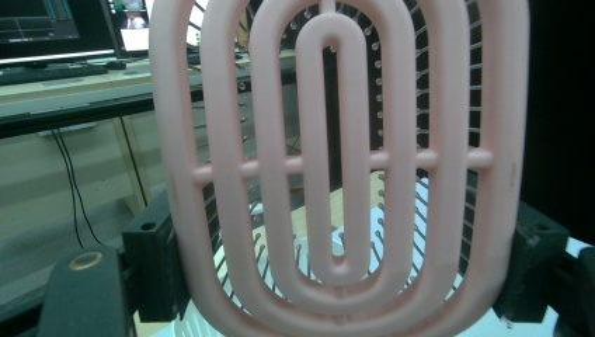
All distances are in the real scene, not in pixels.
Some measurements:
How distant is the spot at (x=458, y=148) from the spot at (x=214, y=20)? 5.5 centimeters
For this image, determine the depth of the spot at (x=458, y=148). 6.0 centimeters
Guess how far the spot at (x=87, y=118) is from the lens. 80.2 centimeters
